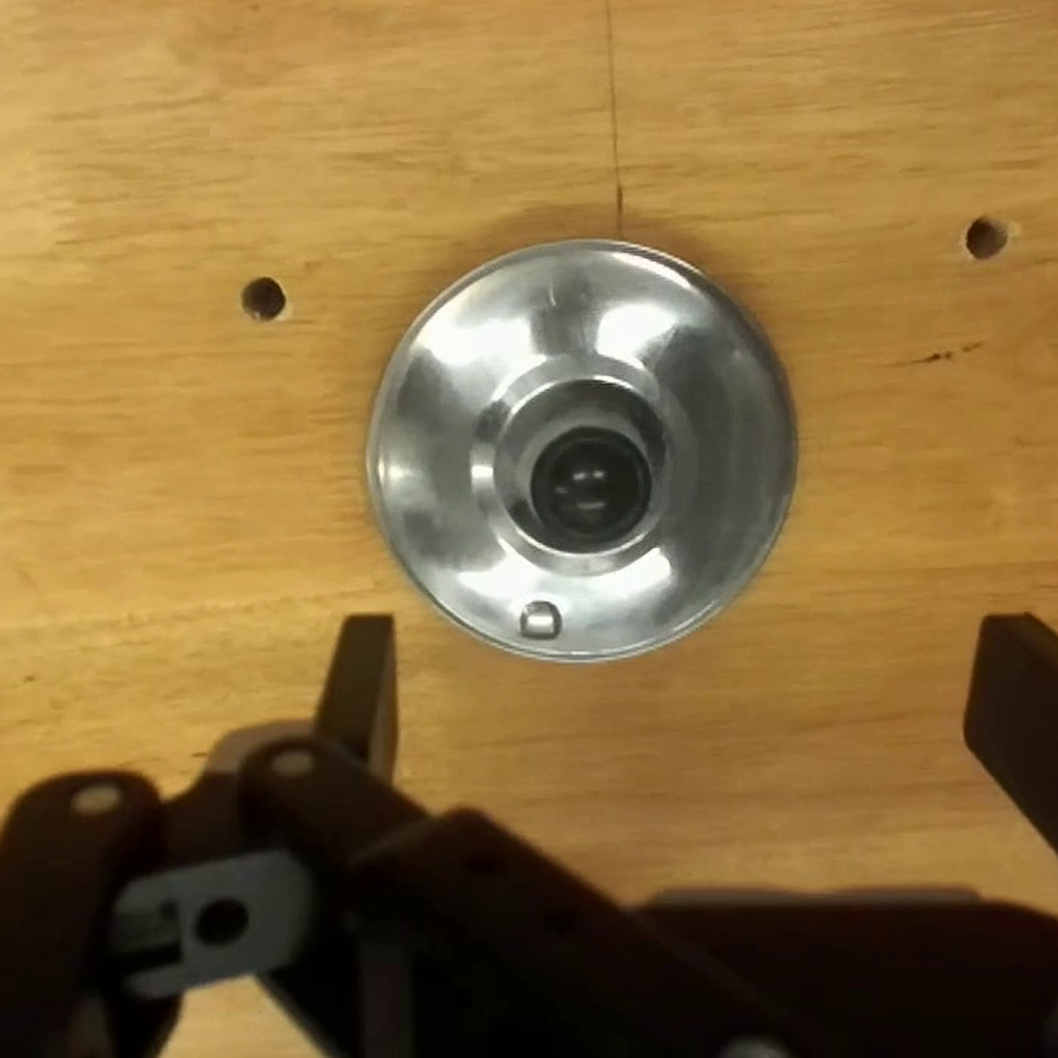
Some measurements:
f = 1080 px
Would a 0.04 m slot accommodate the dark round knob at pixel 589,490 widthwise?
Yes
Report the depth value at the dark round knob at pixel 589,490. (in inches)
8.8
